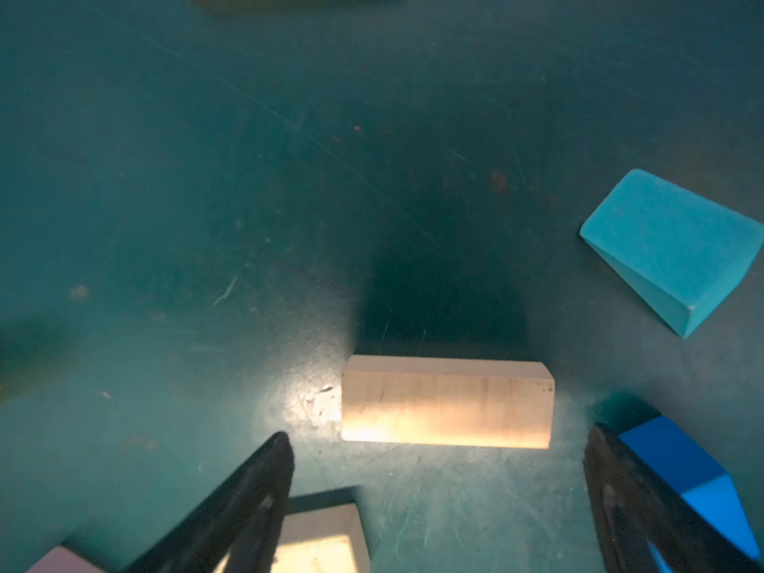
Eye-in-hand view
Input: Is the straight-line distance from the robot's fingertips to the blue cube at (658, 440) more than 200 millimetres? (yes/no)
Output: no
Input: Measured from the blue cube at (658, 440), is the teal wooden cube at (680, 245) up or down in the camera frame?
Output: up
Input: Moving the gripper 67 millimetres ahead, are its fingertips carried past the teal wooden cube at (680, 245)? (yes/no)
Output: yes
